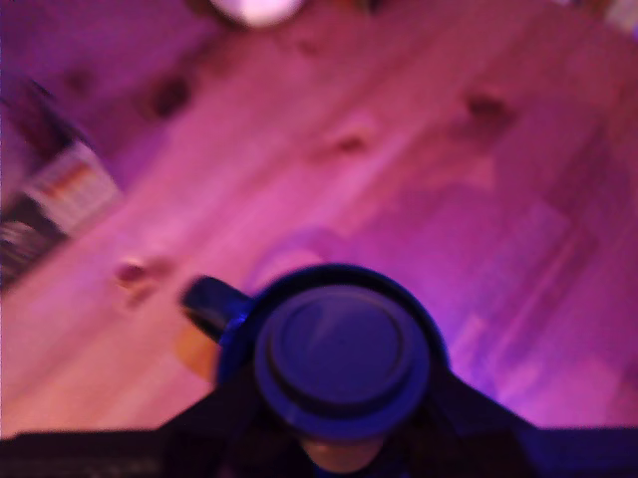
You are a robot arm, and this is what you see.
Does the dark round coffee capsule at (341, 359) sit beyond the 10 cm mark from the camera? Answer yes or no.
No

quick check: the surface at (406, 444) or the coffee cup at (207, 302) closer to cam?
The surface at (406, 444) is in front.

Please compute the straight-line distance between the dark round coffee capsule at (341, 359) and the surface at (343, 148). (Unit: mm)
Roughly 250 mm.

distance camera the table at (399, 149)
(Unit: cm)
Approximately 32.1 cm.

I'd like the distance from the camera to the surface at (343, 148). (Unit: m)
Its depth is about 0.320 m.

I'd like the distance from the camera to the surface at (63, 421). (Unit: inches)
I'd say 9.2 in.

